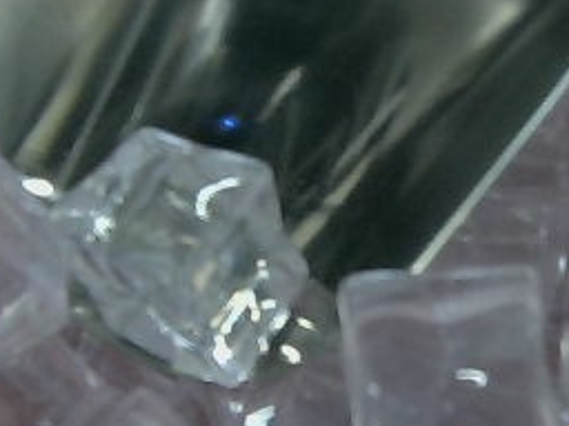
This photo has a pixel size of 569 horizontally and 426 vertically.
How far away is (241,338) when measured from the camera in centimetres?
13.7

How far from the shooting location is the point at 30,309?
13.3cm

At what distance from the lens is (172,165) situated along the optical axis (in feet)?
0.489

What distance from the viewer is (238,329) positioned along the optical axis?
138 mm

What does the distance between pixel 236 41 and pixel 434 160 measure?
0.130ft

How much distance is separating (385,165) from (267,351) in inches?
1.49

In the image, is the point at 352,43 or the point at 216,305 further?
the point at 352,43

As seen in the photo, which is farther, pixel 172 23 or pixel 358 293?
pixel 172 23

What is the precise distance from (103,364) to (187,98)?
0.158ft

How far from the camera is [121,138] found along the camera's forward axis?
165mm

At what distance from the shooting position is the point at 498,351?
0.418ft

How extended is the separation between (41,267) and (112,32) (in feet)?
0.156

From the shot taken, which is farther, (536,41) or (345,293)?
(536,41)

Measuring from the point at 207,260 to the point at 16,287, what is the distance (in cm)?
2.4

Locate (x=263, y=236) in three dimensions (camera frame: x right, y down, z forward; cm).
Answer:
(-0.3, 0.3, 14.6)

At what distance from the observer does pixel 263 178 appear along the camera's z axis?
5.85 inches

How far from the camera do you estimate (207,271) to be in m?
0.142

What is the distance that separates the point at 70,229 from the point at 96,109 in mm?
29

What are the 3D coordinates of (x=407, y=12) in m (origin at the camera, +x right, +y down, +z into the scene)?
(0.020, -0.033, 0.166)

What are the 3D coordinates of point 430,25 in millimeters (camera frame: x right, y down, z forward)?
(23, -30, 165)

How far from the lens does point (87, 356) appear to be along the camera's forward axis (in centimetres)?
13.7
